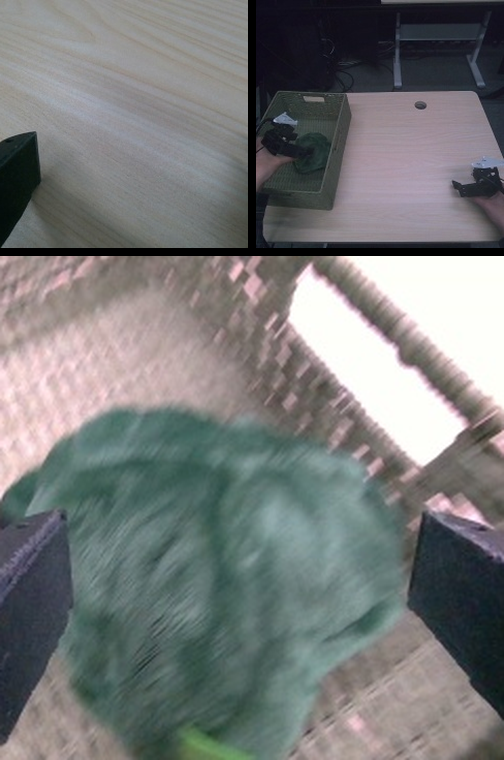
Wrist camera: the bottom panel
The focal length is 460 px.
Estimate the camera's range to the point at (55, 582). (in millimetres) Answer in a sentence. The point at (55, 582) is at a depth of 87 mm.
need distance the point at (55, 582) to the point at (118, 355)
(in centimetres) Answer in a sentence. In the real scene, the point at (55, 582) and the point at (118, 355) are separated by 20.7 cm, point to point.
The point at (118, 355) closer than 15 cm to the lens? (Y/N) N
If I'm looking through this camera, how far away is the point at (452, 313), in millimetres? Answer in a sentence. Seen from the camera, the point at (452, 313) lies at a depth of 294 mm.
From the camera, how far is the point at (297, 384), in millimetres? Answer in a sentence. From the viewpoint of this photo, the point at (297, 384) is 226 mm away.
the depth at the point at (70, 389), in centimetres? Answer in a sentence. The point at (70, 389) is at a depth of 25.2 cm.
